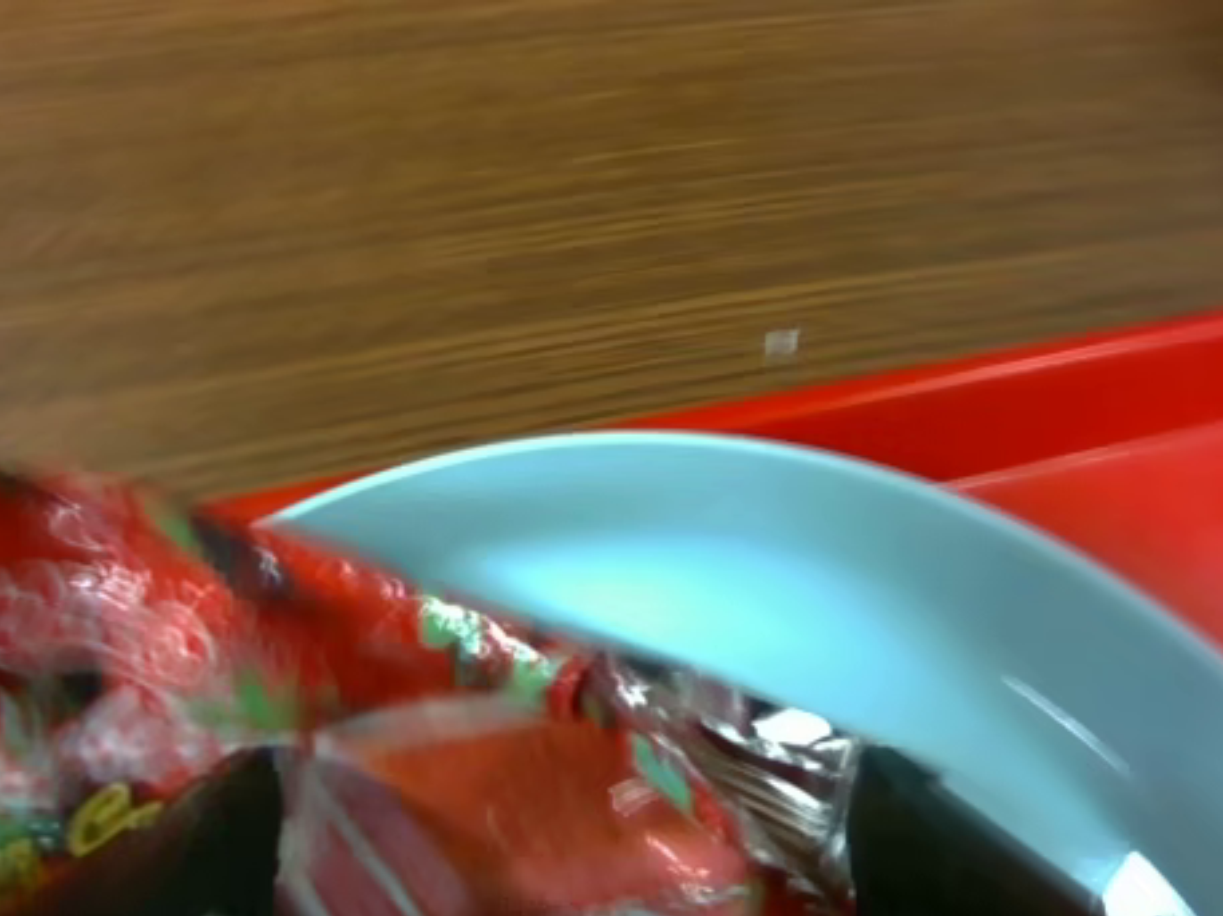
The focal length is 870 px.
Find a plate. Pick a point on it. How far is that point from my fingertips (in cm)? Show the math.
Where the fingertips would meet: pixel (565, 792), depth ≈ 9.5 cm
Plate: pixel (772, 561), depth ≈ 11.8 cm
Forward = object depth − fingertip depth = 11.8 − 9.5 = 2.3 cm
Right of the fingertips ≈ 2.8 cm
Down from the fingertips ≈ -2.3 cm
Distance = √(forward² + right² + down²) = √(2.3² + 2.8² + (-2.3)²) = 4.3 cm
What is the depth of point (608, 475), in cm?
11.2
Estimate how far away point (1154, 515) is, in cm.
13.4
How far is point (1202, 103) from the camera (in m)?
0.177
